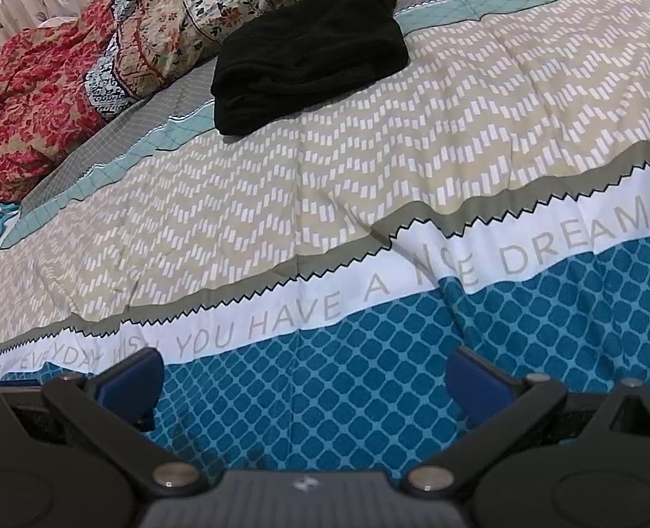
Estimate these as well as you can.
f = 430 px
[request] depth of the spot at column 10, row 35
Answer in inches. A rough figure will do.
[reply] 44 inches
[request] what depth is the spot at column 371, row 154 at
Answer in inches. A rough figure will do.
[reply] 13 inches
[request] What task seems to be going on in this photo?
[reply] The open gripper seems to be working with fabric on a bed, perhaps to pick up or fold a cloth.
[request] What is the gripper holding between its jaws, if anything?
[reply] Nothing
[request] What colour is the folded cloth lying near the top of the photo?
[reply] The folded cloth is black.
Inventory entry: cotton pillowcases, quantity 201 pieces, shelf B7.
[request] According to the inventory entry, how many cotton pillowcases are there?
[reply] 201 pieces
